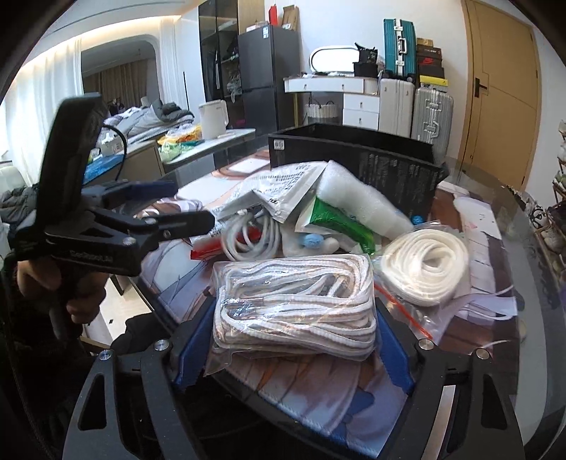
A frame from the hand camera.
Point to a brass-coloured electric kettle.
I can't tell, because I don't see any brass-coloured electric kettle.
Point to the green packet.
(340, 219)
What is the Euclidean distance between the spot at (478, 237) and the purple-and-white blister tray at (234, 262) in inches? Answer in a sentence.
I'd need a view that shows the purple-and-white blister tray, and this one doesn't.
How far away does the open black box sit from the point where this was shot in inches? Answer in a sentence.
The open black box has a depth from the camera of 7.1 inches.
